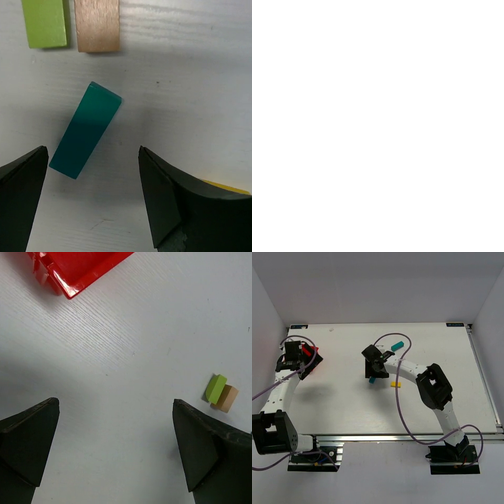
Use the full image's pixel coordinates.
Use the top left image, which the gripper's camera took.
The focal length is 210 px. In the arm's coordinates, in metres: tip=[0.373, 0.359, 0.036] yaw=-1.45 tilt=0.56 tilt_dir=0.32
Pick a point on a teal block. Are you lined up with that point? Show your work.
Teal block: at (85, 130)
Going straight down, the gripper lands at: (95, 147)
Gap right in the image ≈ -0.006 m
Gap up in the image ≈ 0.014 m
Image right, in the arm's axes = (cos(yaw), sin(yaw)) = (cos(-1.45), sin(-1.45)) = (0.121, -0.993)
Image up, in the arm's axes = (-sin(yaw), cos(yaw)) = (0.993, 0.121)
Move = gap right · image right + gap up · image up = -0.006 · (0.121, -0.993) + 0.014 · (0.993, 0.121) = (0.013, 0.008) m
Target = tip + move = (0.373, 0.359) + (0.013, 0.008) = (0.386, 0.367) m
Distance to move = √(0.013² + 0.008²) = 0.015 m
Lined up (within 0.02 m)? 0.015 < 0.02, so yes
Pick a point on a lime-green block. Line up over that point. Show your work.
Lime-green block: at (44, 23)
Going straight down, the gripper lands at: (95, 147)
Gap right in the image ≈ -0.027 m
Gap up in the image ≈ 0.084 m
Image right, in the arm's axes = (cos(yaw), sin(yaw)) = (cos(-1.45), sin(-1.45)) = (0.121, -0.993)
Image up, in the arm's axes = (-sin(yaw), cos(yaw)) = (0.993, 0.121)
Move = gap right · image right + gap up · image up = -0.027 · (0.121, -0.993) + 0.084 · (0.993, 0.121) = (0.080, 0.037) m
Target = tip + move = (0.373, 0.359) + (0.080, 0.037) = (0.453, 0.396) m
Distance to move = √(0.080² + 0.037²) = 0.088 m
Lined up before moving (within 0.02 m)? 0.088 ≥ 0.02, so no
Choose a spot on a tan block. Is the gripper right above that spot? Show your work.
Tan block: at (97, 25)
Going straight down, the gripper lands at: (95, 147)
Gap right in the image ≈ 0.006 m
Gap up in the image ≈ 0.082 m
Image right, in the arm's axes = (cos(yaw), sin(yaw)) = (cos(-1.45), sin(-1.45)) = (0.121, -0.993)
Image up, in the arm's axes = (-sin(yaw), cos(yaw)) = (0.993, 0.121)
Move = gap right · image right + gap up · image up = 0.006 · (0.121, -0.993) + 0.082 · (0.993, 0.121) = (0.082, 0.004) m
Target = tip + move = (0.373, 0.359) + (0.082, 0.004) = (0.455, 0.363) m
Distance to move = √(0.082² + 0.004²) = 0.082 m
Lined up (within 0.02 m)? 0.082 ≥ 0.02, so no
